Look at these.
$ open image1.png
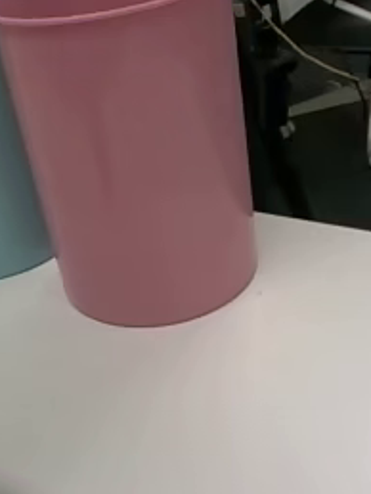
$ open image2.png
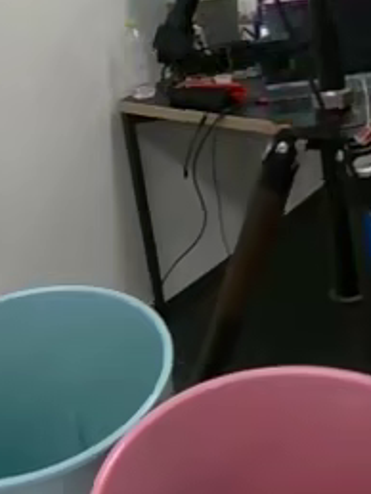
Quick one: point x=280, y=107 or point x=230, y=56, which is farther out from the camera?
Point x=280, y=107, I'd say.
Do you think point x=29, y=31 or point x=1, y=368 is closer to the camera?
Looks like point x=1, y=368.
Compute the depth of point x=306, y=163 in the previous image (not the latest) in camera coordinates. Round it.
Roughly 252 cm.
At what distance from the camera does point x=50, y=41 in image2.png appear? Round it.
I'd say 174 cm.
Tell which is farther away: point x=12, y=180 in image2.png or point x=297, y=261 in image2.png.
The farther one is point x=297, y=261 in image2.png.
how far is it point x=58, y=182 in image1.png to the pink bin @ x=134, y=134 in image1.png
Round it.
My estimate is 7 cm.
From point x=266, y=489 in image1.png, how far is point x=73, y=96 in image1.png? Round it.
Roughly 24 cm in a straight line.
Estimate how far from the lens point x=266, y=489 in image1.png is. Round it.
40 cm or so.
